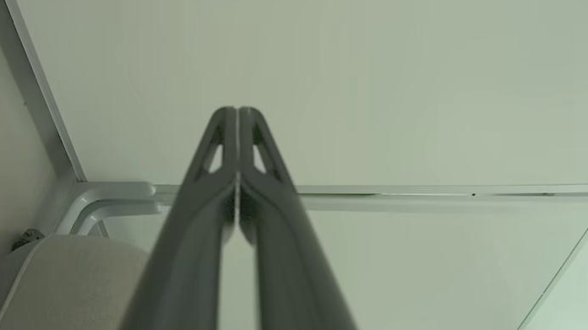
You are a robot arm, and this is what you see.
Q1. What's the depth of the spot at pixel (371, 278) in this frame, in m?
A1. approximately 1.144 meters

Q2. What's the depth of the spot at pixel (189, 67) in this frame, in m?
A2. approximately 0.692 meters

Q3. What's the depth of the spot at pixel (563, 149) in this frame, in m?
A3. approximately 0.851 meters

Q4. What's the depth of the spot at pixel (330, 9) in this frame, in m?
A4. approximately 0.631 meters

Q5. What's the depth of the spot at pixel (38, 181) in this frame, in m?
A5. approximately 0.825 meters

Q6. What's the depth of the spot at pixel (132, 267) in this frame, in m?
A6. approximately 0.666 meters

Q7. So how far away from us is the spot at pixel (177, 101) in this picture, in m?
A7. approximately 0.743 meters

